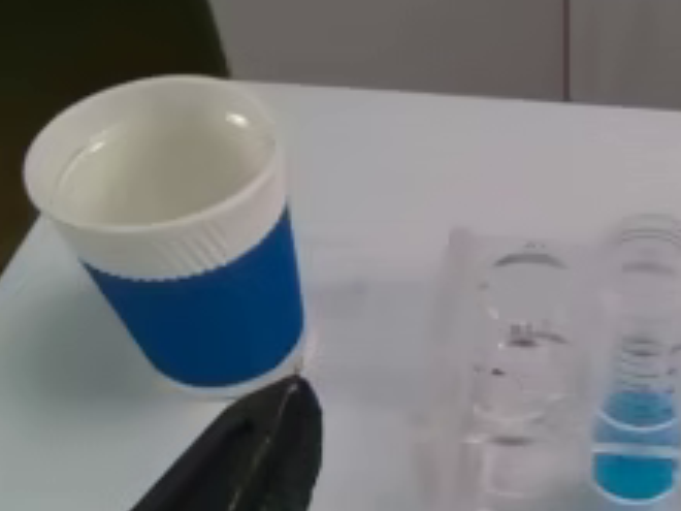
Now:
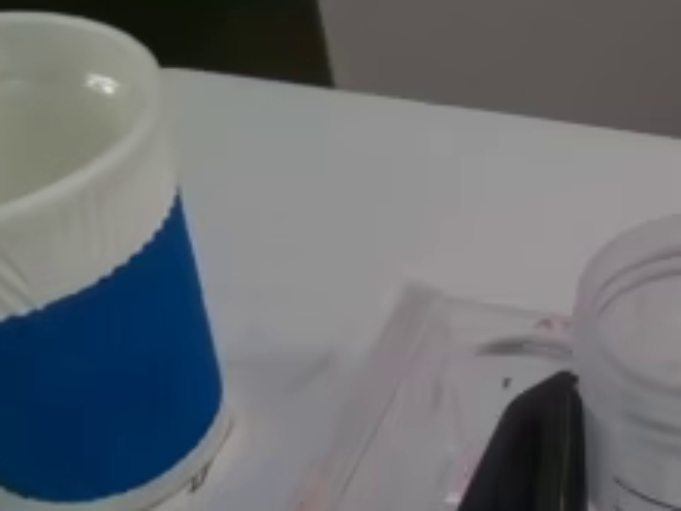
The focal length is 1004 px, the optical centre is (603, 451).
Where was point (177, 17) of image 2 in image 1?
out of view
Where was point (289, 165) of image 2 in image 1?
[285, 147]
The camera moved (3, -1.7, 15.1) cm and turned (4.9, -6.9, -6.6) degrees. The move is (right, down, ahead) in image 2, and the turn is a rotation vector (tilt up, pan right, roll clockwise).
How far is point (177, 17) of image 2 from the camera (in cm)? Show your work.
Same point in image 1: out of view, so can't triangulate
Depth ≈ 200.4 cm
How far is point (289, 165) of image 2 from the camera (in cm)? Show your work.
Same point in image 1: (285, 147)
Lens distortion: small
Corrected for the turn = (285, 147) rotated by (-4.9, 6.9, 6.6) degrees = (449, 220)
Shift in x = 449 − 289 = 160 px
Pixels from centre = 449 − 603 = -154 px
Depth = (focal length × move right − pixels from centre × move ahead) ÷ shift = (1004 × 3 − (-154) × 15.1) ÷ 160 = (3012 − (-2325.4)) ÷ 160 = 5337.4 ÷ 160 = 33.4 cm
